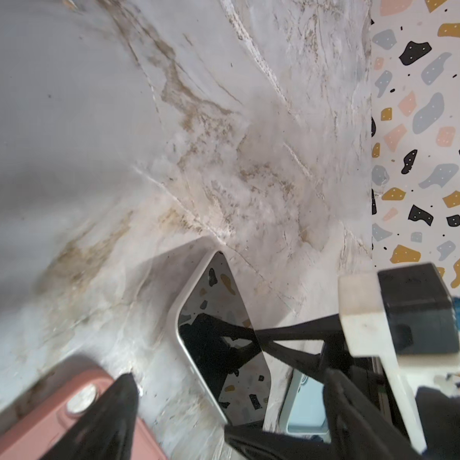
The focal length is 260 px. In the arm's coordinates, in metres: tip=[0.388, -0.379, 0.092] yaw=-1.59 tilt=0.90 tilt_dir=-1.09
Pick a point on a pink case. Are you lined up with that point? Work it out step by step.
Pink case: at (34, 435)
Spot straight below the gripper: (125, 331)
Gap right in the picture ≈ -0.043 m
Gap up in the picture ≈ -0.033 m
Picture right, in the arm's axes = (cos(yaw), sin(yaw)) = (cos(-1.59), sin(-1.59)) = (-0.019, -1.000)
Picture up, in the arm's axes = (-sin(yaw), cos(yaw)) = (1.000, -0.019)
Move = gap right * picture right + gap up * picture up = -0.043 * (-0.019, -1.000) + (-0.033) * (1.000, -0.019) = (-0.032, 0.044) m
Goal = tip + move = (0.388, -0.379) + (-0.032, 0.044) = (0.356, -0.335) m
Length of the move = sqrt((-0.032)^2 + 0.044^2) = 0.054 m
Lined up (within 0.02 m)? 0.054 >= 0.02, so no
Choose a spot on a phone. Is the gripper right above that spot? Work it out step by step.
Phone: at (210, 323)
Spot straight below the gripper: (125, 331)
Gap right in the picture ≈ 0.046 m
Gap up in the picture ≈ -0.004 m
Picture right, in the arm's axes = (cos(yaw), sin(yaw)) = (cos(-1.59), sin(-1.59)) = (-0.019, -1.000)
Picture up, in the arm's axes = (-sin(yaw), cos(yaw)) = (1.000, -0.019)
Move = gap right * picture right + gap up * picture up = 0.046 * (-0.019, -1.000) + (-0.004) * (1.000, -0.019) = (-0.005, -0.046) m
Goal = tip + move = (0.388, -0.379) + (-0.005, -0.046) = (0.383, -0.425) m
Length of the move = sqrt((-0.005)^2 + (-0.046)^2) = 0.046 m
Lined up (within 0.02 m)? 0.046 >= 0.02, so no
